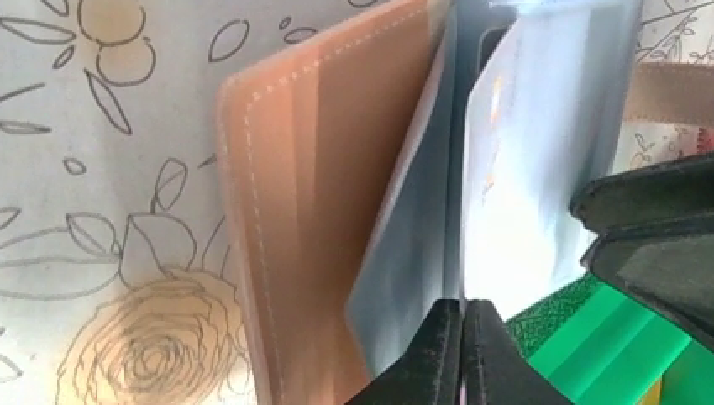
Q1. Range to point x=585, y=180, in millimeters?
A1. Roughly 201 mm.

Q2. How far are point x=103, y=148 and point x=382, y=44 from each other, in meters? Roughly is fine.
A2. Around 0.05 m.

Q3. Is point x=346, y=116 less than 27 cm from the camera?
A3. Yep

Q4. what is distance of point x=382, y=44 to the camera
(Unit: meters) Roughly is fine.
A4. Roughly 0.13 m from the viewpoint.

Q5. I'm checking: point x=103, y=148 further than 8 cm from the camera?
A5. Yep

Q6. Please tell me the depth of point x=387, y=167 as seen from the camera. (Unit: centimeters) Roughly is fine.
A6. 13 cm.

